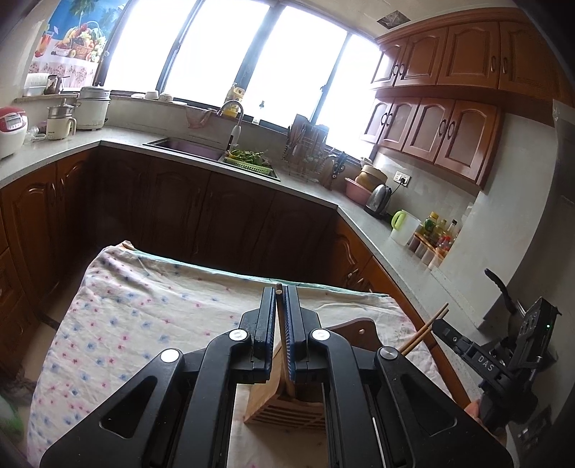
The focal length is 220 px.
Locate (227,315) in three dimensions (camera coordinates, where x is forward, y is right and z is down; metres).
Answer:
(0.373, -0.087, 0.140)

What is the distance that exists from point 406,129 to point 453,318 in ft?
3.665

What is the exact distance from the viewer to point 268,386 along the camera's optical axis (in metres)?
0.186

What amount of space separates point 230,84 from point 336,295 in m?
1.721

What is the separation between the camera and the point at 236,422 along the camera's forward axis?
0.683 ft

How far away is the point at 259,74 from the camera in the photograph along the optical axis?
1434 millimetres

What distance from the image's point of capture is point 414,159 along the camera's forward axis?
111.2cm

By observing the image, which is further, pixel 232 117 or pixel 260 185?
pixel 232 117

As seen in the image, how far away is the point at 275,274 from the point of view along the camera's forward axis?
4.685ft

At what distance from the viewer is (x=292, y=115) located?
5.323ft

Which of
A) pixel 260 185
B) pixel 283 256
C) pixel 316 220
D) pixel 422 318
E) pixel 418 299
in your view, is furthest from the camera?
pixel 283 256

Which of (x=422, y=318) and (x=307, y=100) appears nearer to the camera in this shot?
(x=422, y=318)

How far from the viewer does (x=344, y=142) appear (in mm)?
1774

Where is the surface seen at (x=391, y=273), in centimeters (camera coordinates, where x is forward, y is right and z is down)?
(71.9, 41.3, 13.2)

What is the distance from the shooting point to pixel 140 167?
98.0 centimetres

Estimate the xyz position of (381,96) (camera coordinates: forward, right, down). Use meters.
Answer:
(1.367, 0.840, -1.116)

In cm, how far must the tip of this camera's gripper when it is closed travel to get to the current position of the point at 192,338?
25.0

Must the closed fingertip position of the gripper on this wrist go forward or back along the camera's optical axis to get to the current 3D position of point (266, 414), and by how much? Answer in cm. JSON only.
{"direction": "forward", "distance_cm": 5.6}

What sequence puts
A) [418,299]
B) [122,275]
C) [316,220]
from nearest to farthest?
[122,275]
[418,299]
[316,220]

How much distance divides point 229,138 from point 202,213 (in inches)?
25.18

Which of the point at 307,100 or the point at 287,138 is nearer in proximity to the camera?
the point at 287,138

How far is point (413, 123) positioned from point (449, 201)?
1.700 feet

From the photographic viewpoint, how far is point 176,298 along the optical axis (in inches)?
14.11

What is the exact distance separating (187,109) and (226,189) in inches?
31.63

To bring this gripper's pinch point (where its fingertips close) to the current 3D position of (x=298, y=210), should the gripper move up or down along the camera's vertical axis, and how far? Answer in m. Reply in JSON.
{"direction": "up", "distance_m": 0.178}

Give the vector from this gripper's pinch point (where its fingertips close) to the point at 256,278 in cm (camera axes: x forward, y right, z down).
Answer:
(36.0, -4.4, 5.8)

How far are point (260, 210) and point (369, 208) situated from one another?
735mm
